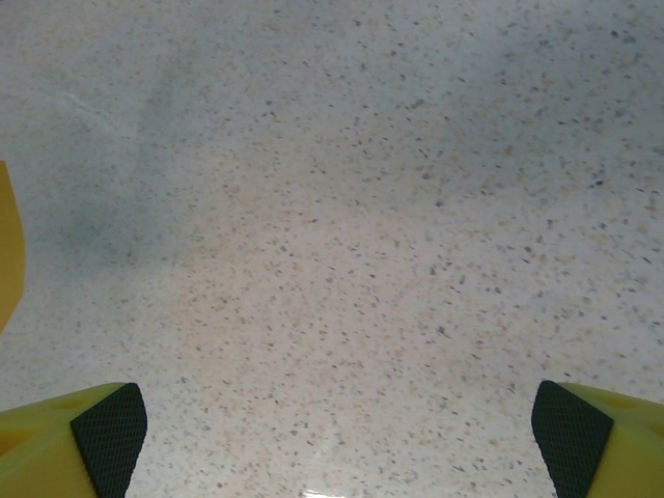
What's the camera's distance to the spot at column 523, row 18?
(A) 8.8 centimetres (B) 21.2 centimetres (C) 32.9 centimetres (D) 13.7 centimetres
(B) 21.2 centimetres
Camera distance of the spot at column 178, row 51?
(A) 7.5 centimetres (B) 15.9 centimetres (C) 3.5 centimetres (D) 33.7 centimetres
(D) 33.7 centimetres
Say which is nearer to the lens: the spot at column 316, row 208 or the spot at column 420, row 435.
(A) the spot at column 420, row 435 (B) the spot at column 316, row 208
(A) the spot at column 420, row 435
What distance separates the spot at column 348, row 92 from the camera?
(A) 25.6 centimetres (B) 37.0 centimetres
(A) 25.6 centimetres
